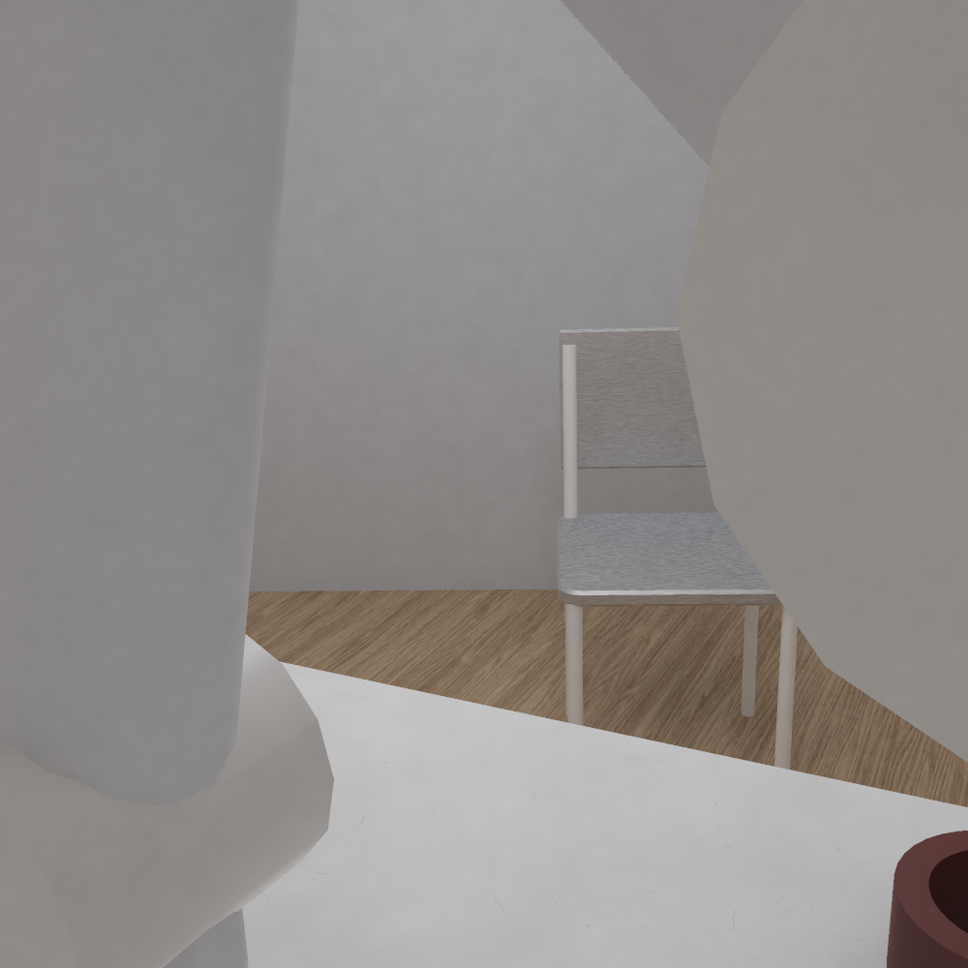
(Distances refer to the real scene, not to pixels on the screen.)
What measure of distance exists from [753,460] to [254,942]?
52.4 cm

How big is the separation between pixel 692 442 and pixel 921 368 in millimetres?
2307

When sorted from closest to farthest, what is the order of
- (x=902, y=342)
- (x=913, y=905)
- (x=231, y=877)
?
(x=902, y=342) → (x=231, y=877) → (x=913, y=905)

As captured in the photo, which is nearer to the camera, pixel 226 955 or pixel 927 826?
pixel 226 955

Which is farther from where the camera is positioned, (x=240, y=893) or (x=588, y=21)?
(x=240, y=893)

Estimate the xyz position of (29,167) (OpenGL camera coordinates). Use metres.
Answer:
(-0.111, 0.077, -0.290)

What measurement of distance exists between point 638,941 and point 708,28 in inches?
20.09

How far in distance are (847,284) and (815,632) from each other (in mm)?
43

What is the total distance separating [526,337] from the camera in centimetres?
306.2

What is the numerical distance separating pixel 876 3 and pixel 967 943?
0.482m

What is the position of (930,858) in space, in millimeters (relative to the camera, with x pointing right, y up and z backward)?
(211, -176, -561)

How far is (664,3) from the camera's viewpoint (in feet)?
0.549

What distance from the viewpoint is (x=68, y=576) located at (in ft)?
1.100

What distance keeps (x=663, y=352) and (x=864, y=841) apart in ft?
5.788

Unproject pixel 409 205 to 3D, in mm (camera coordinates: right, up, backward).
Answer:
(-185, 696, -2975)

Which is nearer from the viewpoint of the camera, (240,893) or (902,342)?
(902,342)

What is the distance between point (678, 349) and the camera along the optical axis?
2.349 m

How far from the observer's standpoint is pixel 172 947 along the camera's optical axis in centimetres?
38.7

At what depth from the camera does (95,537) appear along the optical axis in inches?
12.99

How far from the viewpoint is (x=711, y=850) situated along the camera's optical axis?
651mm

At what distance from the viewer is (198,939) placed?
40.9 centimetres

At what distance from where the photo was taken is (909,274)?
12.8 cm

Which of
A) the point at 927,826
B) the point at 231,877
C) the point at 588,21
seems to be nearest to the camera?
the point at 588,21
